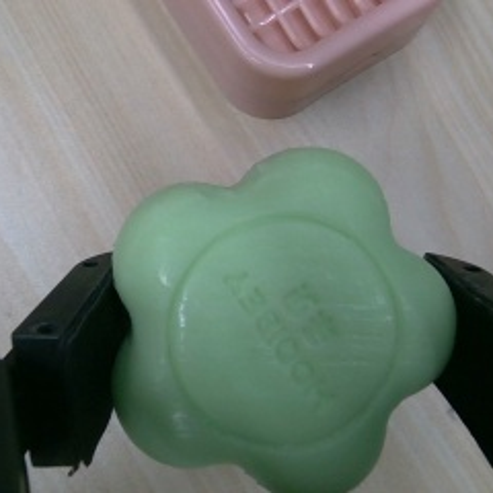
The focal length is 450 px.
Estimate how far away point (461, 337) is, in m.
0.081
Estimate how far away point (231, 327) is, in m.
0.068
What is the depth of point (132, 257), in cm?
7.2
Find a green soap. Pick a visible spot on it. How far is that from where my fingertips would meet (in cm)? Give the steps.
Where the fingertips would meet: at (264, 272), depth ≈ 11.2 cm
Green soap: at (292, 313), depth ≈ 6.8 cm
Ahead = object depth - fingertip depth = 6.8 - 11.2 = -4.4 cm
Right of the fingertips ≈ 0.1 cm
Down from the fingertips ≈ 0.4 cm
Straight-line distance = √(ahead² + right² + down²) = √((-4.4)² + 0.1² + 0.4²) = 4.4 cm
